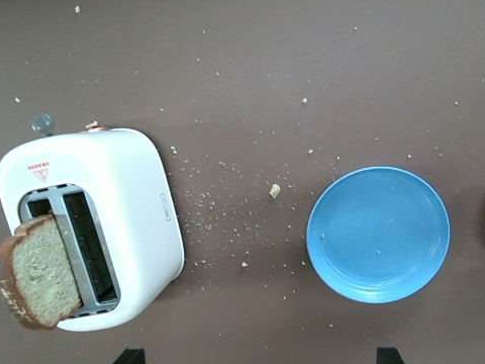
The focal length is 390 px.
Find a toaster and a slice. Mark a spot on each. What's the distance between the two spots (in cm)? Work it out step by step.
Toaster: pixel (98, 177), depth ≈ 40.8 cm
Slice: pixel (33, 273), depth ≈ 38.1 cm
Difference in the image plane ≈ 10.9 cm
Depth difference = 40.8 − 38.1 = 2.7 cm
Total distance = √(difference in the image plane² + depth difference²) = √(10.9² + 2.7²) = 11.2 cm
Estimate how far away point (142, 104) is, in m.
0.543
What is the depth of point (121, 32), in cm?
52.5
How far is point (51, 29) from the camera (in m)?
0.529
